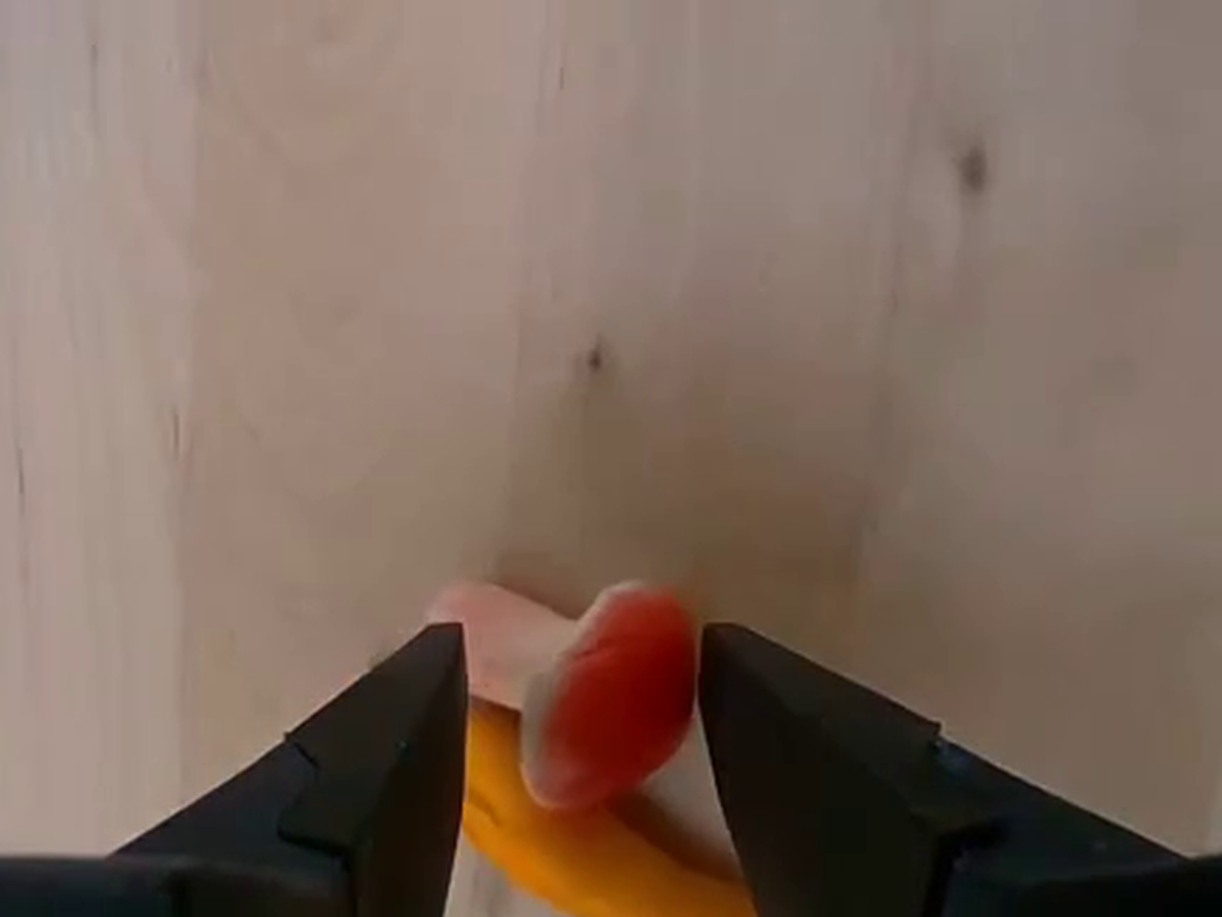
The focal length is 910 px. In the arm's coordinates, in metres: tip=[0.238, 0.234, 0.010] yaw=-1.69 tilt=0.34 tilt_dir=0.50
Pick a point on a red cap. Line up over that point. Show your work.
Red cap: pixel (654, 674)
Where the gripper would land: (598, 672)
Gap right in the image ~ 0.006 m
Gap up in the image ~ 0.000 m
Image right, in the arm's axes = (cos(yaw), sin(yaw)) = (cos(-1.69), sin(-1.69)) = (-0.119, -0.993)
Image up, in the arm's axes = (-sin(yaw), cos(yaw)) = (0.993, -0.119)
Move = gap right * image right + gap up * image up = 0.006 * (-0.119, -0.993) + 0.000 * (0.993, -0.119) = (-0.001, -0.006) m
Target = tip + move = (0.238, 0.234) + (-0.001, -0.006) = (0.237, 0.228) m
Length of the move = sqrt((-0.001)**2 + (-0.006)**2) = 0.006 m
Lined up before the move (within 0.02 m)? 0.006 < 0.02, so yes
